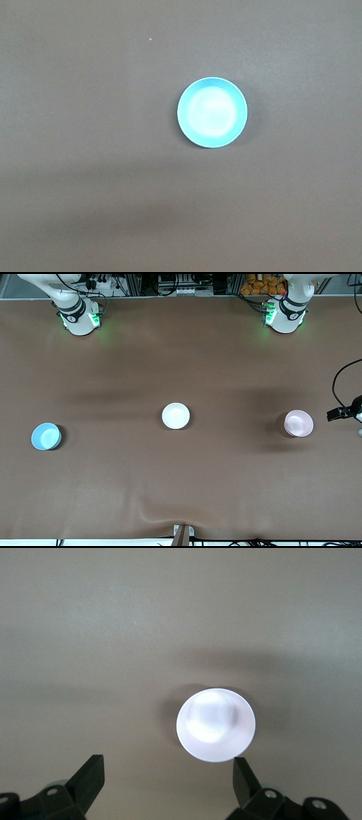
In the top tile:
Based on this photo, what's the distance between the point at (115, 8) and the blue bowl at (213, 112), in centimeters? 26cm.
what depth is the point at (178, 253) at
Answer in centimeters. 66cm.
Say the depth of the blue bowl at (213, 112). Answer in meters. 0.63m.
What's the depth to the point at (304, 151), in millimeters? 631mm.
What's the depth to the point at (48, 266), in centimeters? 68cm.
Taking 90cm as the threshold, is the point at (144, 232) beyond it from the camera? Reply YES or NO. NO.
